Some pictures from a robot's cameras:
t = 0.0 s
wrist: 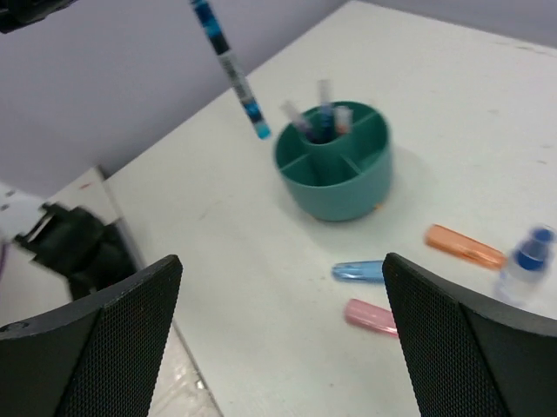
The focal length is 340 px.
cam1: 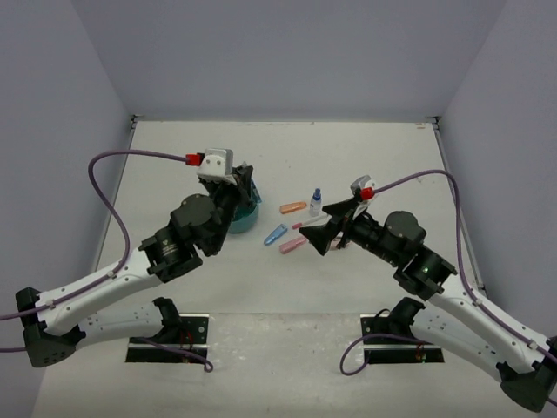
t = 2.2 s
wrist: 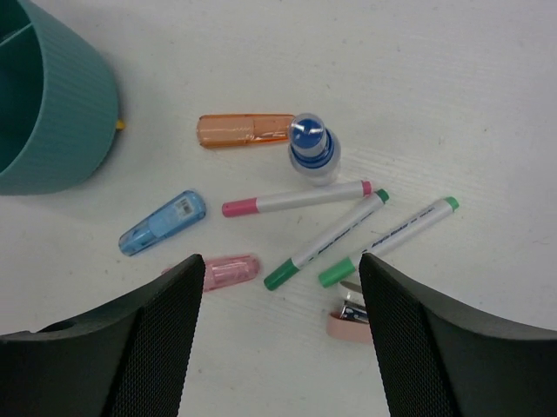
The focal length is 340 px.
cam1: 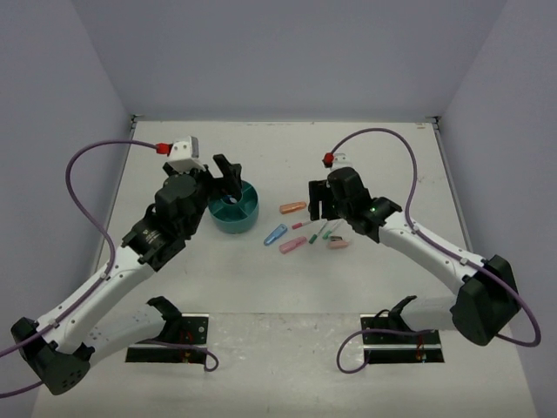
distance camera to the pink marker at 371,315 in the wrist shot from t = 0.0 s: 37.3 cm
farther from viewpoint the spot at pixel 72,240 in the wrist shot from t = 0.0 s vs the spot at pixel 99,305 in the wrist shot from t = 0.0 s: The spot at pixel 72,240 in the wrist shot from t = 0.0 s
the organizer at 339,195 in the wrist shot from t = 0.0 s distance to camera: 39.8 cm
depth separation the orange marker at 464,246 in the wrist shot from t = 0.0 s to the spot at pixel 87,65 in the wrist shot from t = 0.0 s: 22.3 cm
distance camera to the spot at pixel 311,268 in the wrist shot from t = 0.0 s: 44.1 cm
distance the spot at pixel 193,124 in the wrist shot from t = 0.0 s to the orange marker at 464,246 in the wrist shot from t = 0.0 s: 55.6 cm
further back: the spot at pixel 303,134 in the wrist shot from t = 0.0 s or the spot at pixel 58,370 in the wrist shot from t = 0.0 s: The spot at pixel 303,134 in the wrist shot from t = 0.0 s
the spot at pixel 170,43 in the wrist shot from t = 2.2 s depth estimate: 29.8 cm
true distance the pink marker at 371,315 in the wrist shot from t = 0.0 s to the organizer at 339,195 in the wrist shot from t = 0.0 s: 13.8 cm
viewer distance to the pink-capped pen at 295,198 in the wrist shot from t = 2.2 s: 27.9 cm
